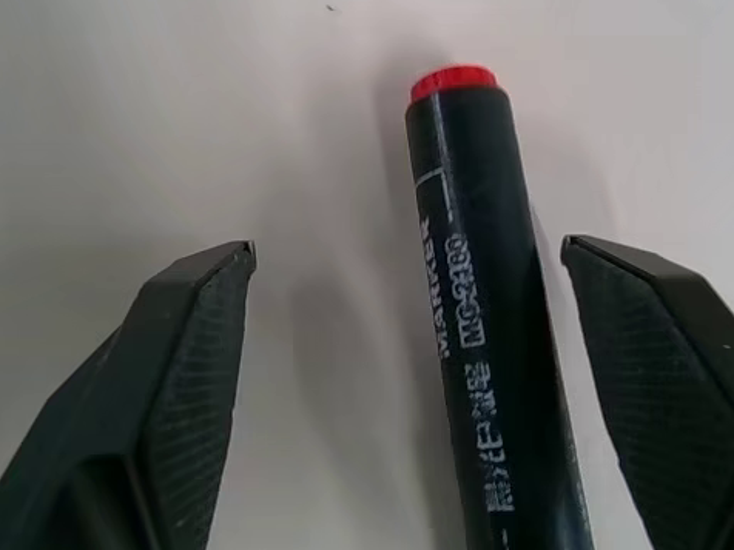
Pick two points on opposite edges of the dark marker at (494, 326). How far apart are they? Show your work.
Physical span ≈ 1.8 cm
Edges: (435, 338), (547, 317)
Apparent span = √((547 - 435)² + (338 - 317)²) = 114 px
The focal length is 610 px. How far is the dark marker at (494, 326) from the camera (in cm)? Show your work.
Depth = focal length × physical span / apparent span = 610 × 1.8 / 114 = 9.6 cm
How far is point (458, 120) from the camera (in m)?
0.101
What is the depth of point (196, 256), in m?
0.088
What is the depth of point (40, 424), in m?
0.061
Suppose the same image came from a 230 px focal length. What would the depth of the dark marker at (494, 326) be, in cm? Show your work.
Depth = focal length × physical span / apparent span = 230 × 1.8 / 114 = 3.6 cm
